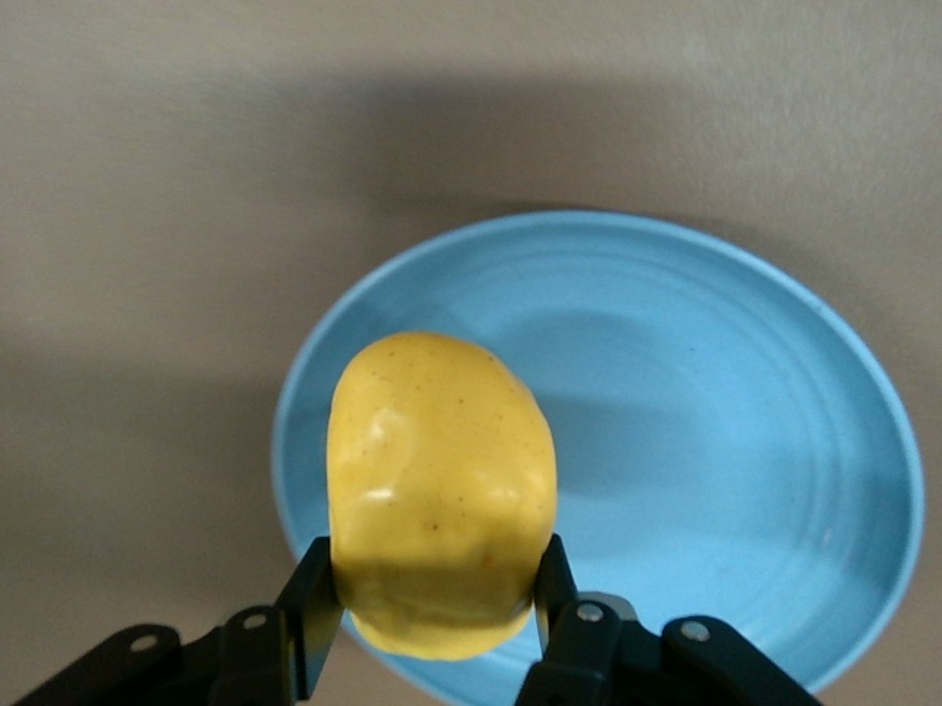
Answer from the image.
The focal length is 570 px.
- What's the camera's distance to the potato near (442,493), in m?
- roughly 0.135 m
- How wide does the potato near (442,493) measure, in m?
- roughly 0.057 m
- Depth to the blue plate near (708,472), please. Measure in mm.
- roughly 183 mm
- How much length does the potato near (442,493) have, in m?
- roughly 0.084 m
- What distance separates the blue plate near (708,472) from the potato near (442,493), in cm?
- roughly 9.6 cm
